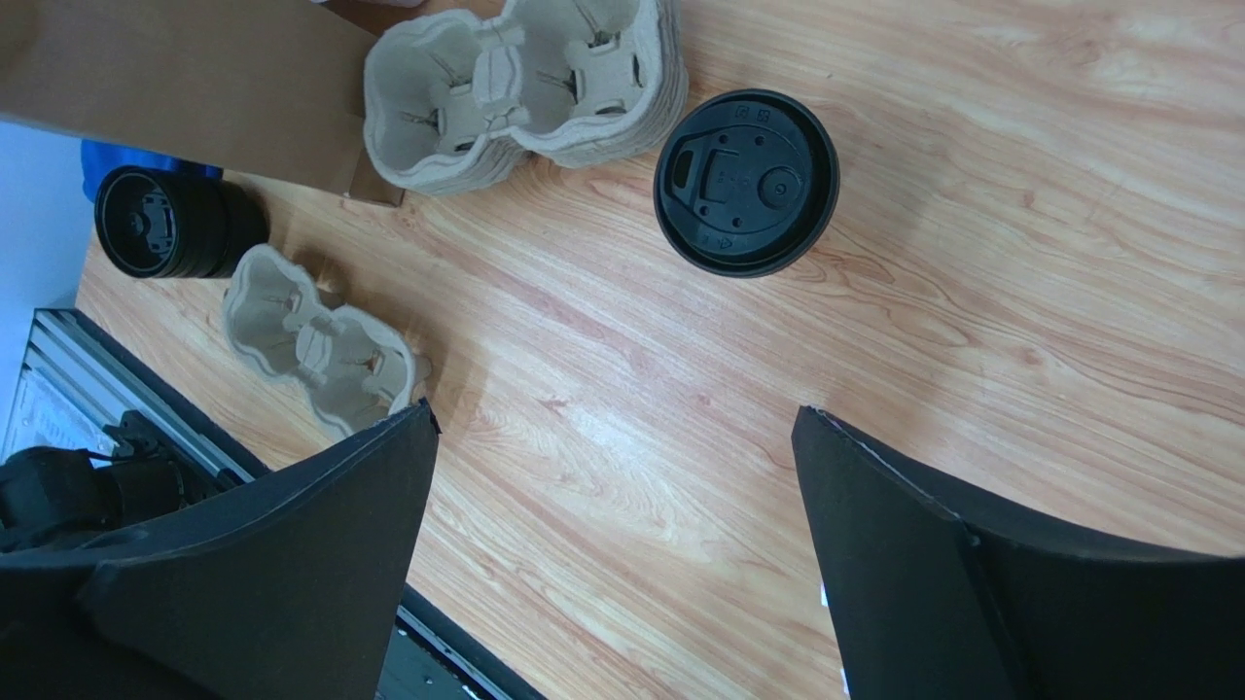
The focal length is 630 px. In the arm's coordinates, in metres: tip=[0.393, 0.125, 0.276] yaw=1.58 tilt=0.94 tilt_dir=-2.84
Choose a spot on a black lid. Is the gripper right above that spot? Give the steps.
Black lid: pixel (745, 183)
Going straight down, the gripper lands at: (774, 374)
Gap right in the image ≈ 0.004 m
Gap up in the image ≈ 0.093 m
Image right, in the arm's axes = (cos(yaw), sin(yaw)) = (cos(1.58), sin(1.58)) = (-0.009, 1.000)
Image up, in the arm's axes = (-sin(yaw), cos(yaw)) = (-1.000, -0.009)
Move = gap right × image right + gap up × image up = 0.004 × (-0.009, 1.000) + 0.093 × (-1.000, -0.009) = (-0.093, 0.003) m
New position = tip + move = (0.393, 0.125) + (-0.093, 0.003) = (0.300, 0.128) m
Distance to move = √((-0.093)² + 0.003²) = 0.093 m
Lined up (within 0.02 m)? 0.093 ≥ 0.02, so no
